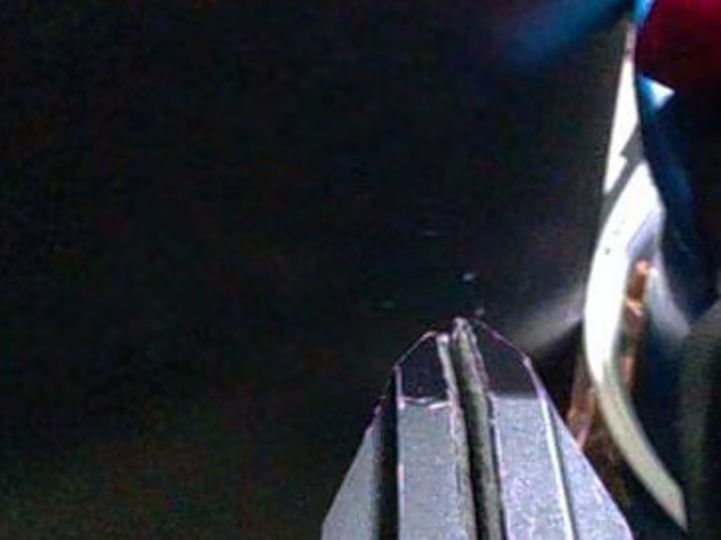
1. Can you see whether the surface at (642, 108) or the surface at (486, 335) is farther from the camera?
The surface at (642, 108).
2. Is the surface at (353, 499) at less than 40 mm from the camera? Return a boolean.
False
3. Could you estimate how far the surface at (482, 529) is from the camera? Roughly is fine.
76 mm.
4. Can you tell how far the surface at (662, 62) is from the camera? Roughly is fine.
241 mm.
